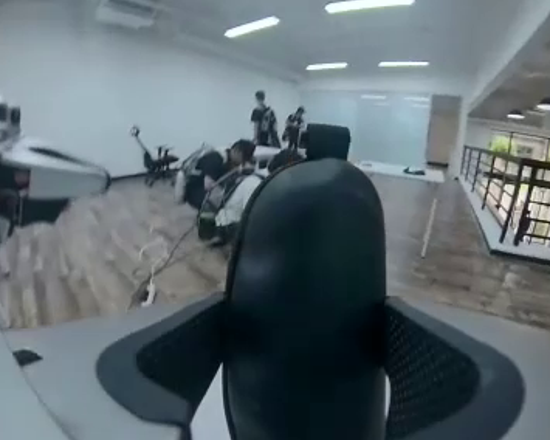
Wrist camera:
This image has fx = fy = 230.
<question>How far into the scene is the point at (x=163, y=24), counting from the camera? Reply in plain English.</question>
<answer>The depth of the point at (x=163, y=24) is 2.83 m.</answer>
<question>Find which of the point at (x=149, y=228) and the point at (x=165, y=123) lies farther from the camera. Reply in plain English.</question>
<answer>Of the pair the point at (x=149, y=228) and the point at (x=165, y=123), the one farther out is the point at (x=165, y=123).</answer>
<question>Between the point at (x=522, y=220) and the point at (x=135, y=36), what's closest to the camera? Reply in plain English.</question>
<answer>Between the point at (x=135, y=36) and the point at (x=522, y=220), the nearer to the camera turns out to be the point at (x=522, y=220).</answer>
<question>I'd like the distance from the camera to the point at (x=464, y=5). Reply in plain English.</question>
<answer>The camera's distance to the point at (x=464, y=5) comes out to 1.66 m.</answer>
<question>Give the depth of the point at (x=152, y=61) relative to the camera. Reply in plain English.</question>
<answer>The camera's distance to the point at (x=152, y=61) comes out to 3.19 m.</answer>
